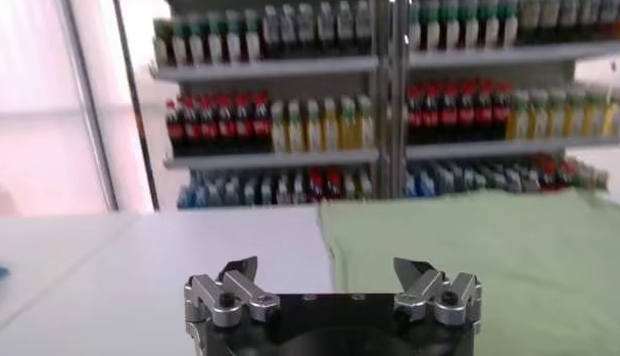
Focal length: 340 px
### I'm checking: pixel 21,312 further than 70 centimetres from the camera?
no

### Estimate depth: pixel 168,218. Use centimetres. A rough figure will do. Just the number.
56

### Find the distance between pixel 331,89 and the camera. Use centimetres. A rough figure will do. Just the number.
121

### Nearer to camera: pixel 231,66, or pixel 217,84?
pixel 231,66

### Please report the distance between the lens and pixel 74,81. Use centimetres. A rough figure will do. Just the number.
152

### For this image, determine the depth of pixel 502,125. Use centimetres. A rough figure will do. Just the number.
101

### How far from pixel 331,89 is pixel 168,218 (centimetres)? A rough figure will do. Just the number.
82

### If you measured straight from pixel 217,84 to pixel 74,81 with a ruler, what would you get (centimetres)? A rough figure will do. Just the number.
84

